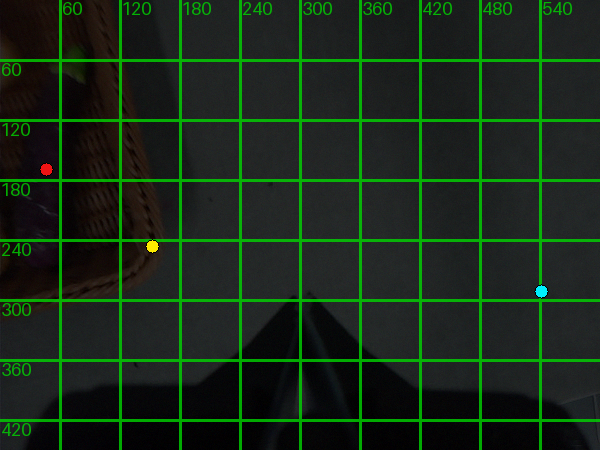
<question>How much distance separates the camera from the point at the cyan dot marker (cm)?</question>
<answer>38.5 cm.</answer>
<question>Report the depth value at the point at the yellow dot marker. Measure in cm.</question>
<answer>28.8 cm.</answer>
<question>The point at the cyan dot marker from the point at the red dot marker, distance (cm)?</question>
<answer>41.4 cm.</answer>
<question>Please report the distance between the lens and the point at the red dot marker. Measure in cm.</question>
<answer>29.4 cm.</answer>
